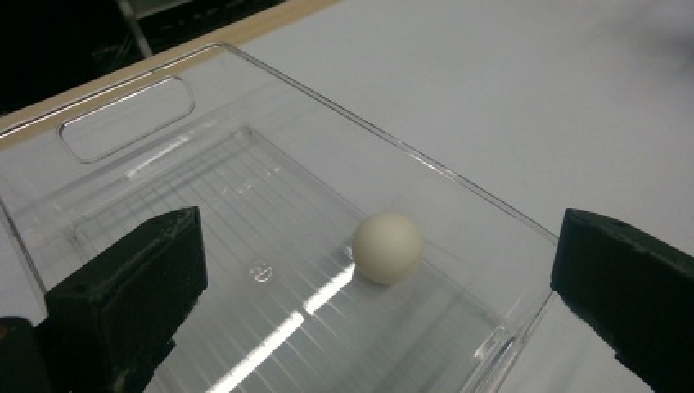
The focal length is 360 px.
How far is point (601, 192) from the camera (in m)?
0.26
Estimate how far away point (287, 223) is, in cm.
25.1
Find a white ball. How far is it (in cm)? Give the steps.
Pixel: (387, 241)
Opposite edges: (352, 248), (421, 248)
Apparent span = 421 - 352 = 69 px
Actual span ≈ 3.9 cm
Distance from the camera = focal length * actual span / apparent span = 360 * 3.9 / 69 = 20.3 cm
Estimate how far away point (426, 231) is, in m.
0.25
